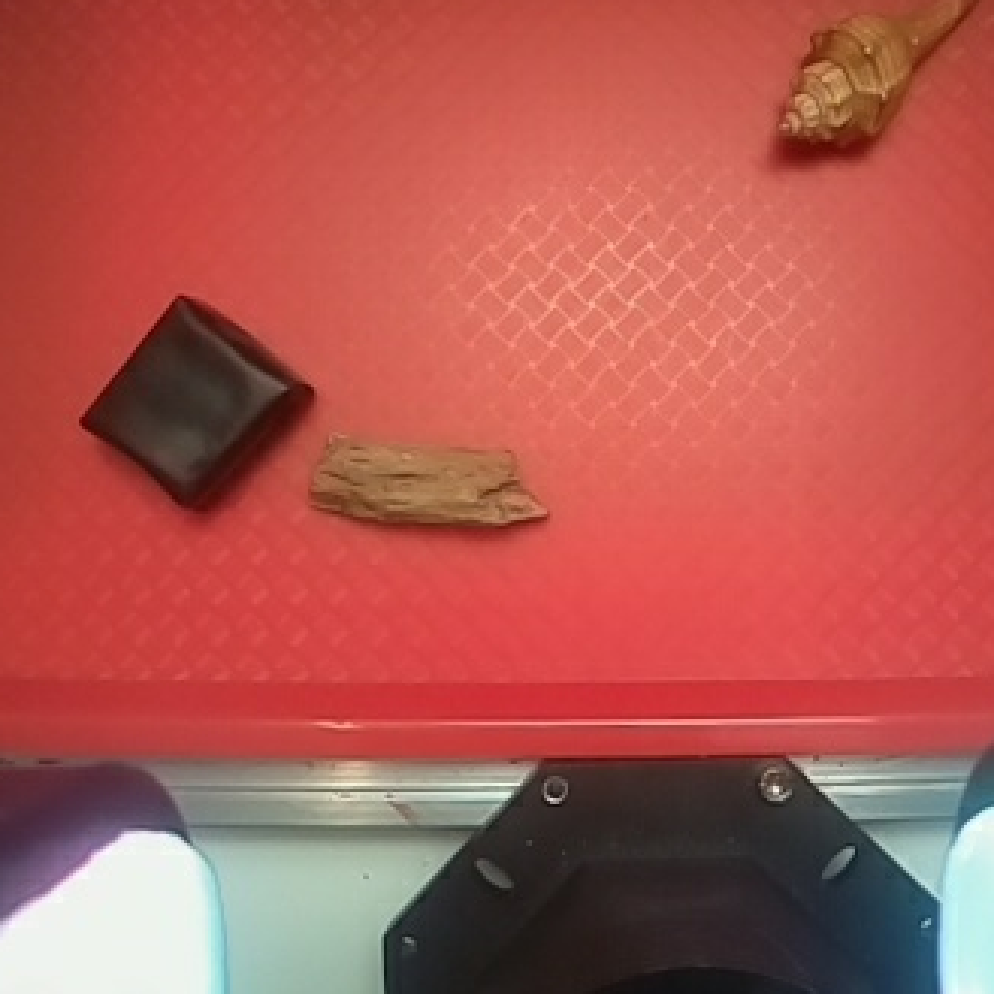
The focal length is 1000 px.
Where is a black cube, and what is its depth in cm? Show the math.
Location: (194, 400)
Endpoints: (146, 469), (250, 340)
Apparent size = sqrt((250 - 146)**2 + (469 - 340)**2) = 166 px
True size ~ 4.6 cm
Distance = focal length * true size / apparent size = 1000 * 4.6 / 166 = 27.7 cm
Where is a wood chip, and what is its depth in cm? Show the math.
Location: (424, 487)
Endpoints: (314, 476), (536, 496)
Apparent size = sqrt((536 - 314)**2 + (496 - 476)**2) = 223 px
True size ~ 6.3 cm
Distance = focal length * true size / apparent size = 1000 * 6.3 / 223 = 28.3 cm
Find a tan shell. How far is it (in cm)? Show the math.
Location: (868, 71)
Endpoints: (832, 28), (908, 84)
Apparent size = sqrt((908 - 832)**2 + (84 - 28)**2) = 94 px
True size ~ 2.7 cm
Distance = focal length * true size / apparent size = 1000 * 2.7 / 94 = 28.7 cm
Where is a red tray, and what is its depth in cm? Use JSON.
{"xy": [536, 687], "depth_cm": 28.1}
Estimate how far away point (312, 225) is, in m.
0.30
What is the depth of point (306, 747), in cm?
27.0
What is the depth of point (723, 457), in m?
0.29
